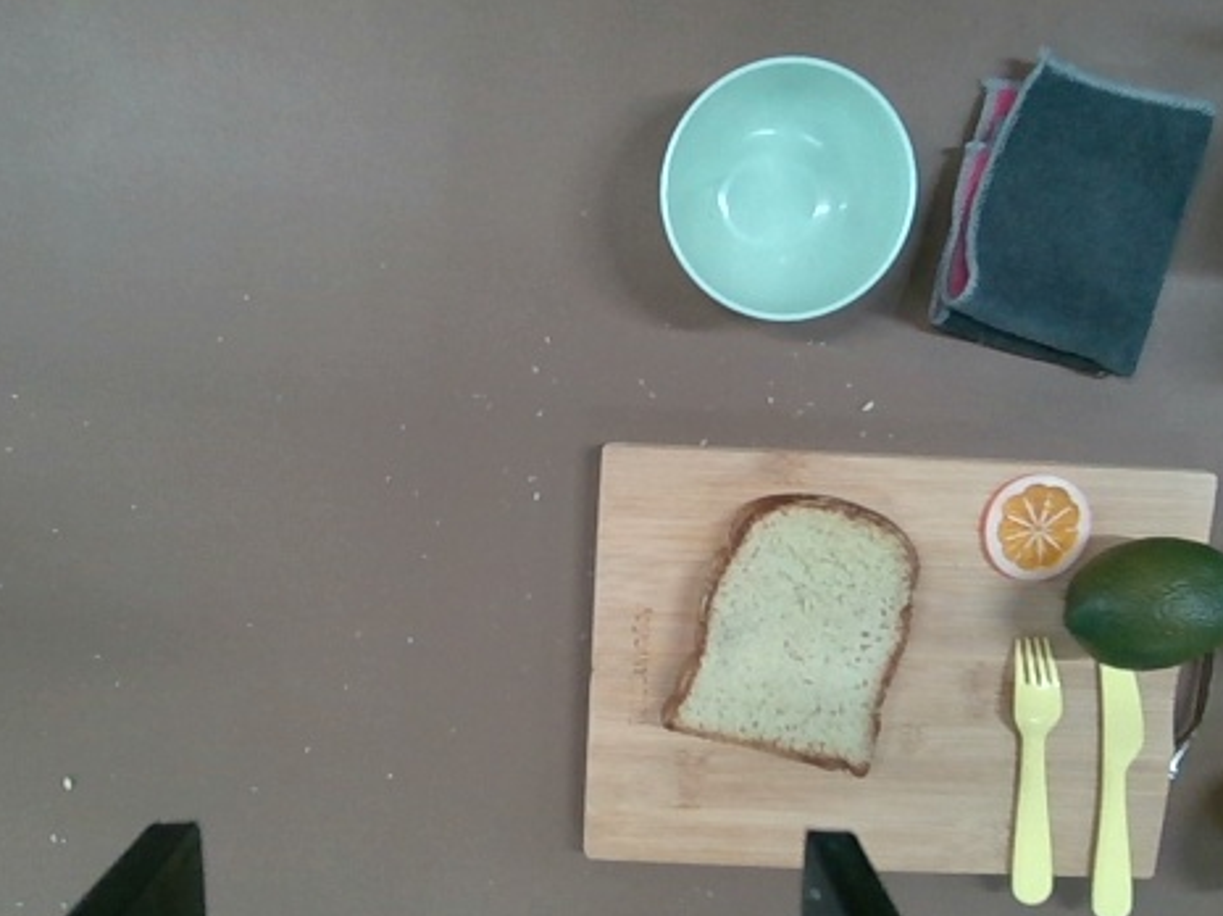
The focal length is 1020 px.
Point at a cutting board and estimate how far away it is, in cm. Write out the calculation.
Location: (669, 796)
Endpoints: (891, 868), (907, 458)
Apparent size = √((907 − 891)² + (868 − 458)²) = 410 px
Real size ≈ 23.7 cm
Depth = focal length × real size / apparent size = 1020 × 23.7 / 410 = 59.0 cm
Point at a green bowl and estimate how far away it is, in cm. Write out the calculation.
Location: (792, 169)
Endpoints: (696, 280), (882, 94)
Apparent size = √((882 − 696)² + (280 − 94)²) = 263 px
Real size ≈ 11.9 cm
Depth = focal length × real size / apparent size = 1020 × 11.9 / 263 = 46.2 cm
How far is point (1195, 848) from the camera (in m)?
0.587
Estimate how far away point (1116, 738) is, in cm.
55.9
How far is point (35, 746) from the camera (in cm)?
58.4
